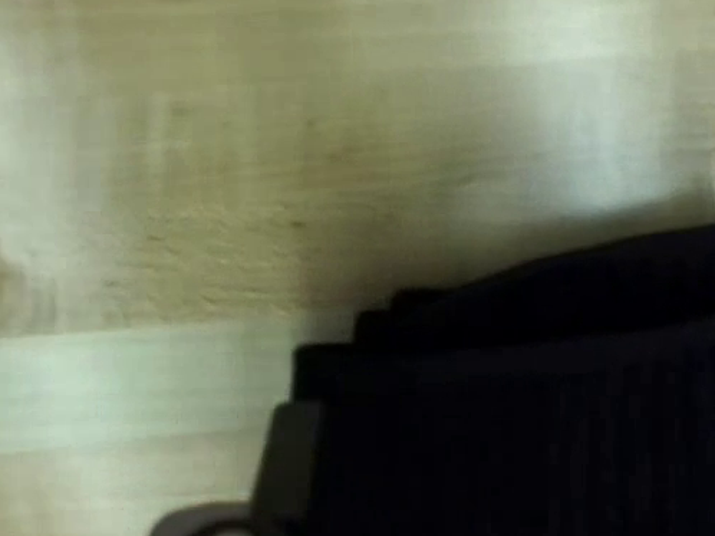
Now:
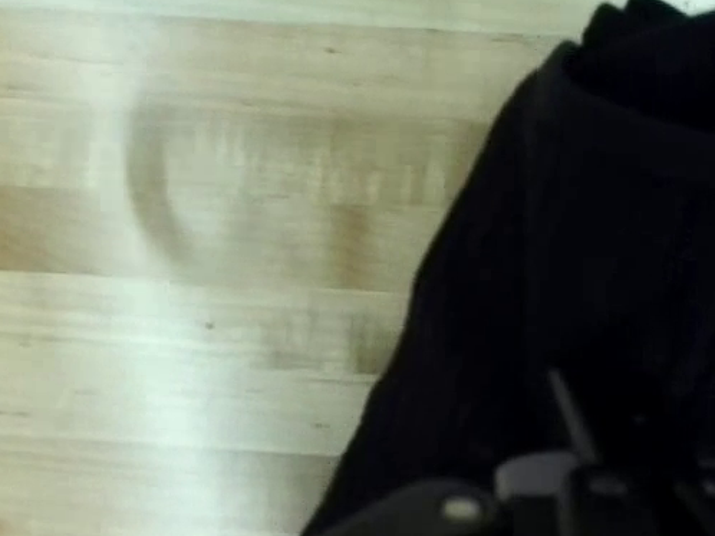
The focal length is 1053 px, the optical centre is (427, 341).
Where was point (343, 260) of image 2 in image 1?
out of view
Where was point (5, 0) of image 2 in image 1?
[74, 438]
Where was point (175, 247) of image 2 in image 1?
out of view
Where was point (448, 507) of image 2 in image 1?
on the gripper
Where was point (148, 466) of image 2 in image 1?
out of view
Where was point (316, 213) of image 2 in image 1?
out of view
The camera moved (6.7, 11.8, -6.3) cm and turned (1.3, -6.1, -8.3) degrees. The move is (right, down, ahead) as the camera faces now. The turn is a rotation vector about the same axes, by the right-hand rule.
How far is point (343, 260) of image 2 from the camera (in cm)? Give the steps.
Match in image 1: out of view, so can't triangulate
Depth: about 32.0 cm
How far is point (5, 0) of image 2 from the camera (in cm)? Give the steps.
Match in image 1: (74, 438)
Lens distortion: small
Without the rotation = (74, 438) rotated by (-1.3, 6.1, 8.3) degrees = (182, 416)
Parallax in y = 416 - 0 = 416 px
Pixels from centre = 416 - 341 = 75 px
Depth = (focal length * move down - pixels from centre * move ahead) / parallax = (1053 * 11.8 - 75 * (-6.3)) / 416 = (12425.4 - (-472.5)) / 416 = 12897.9 / 416 = 31.0 cm
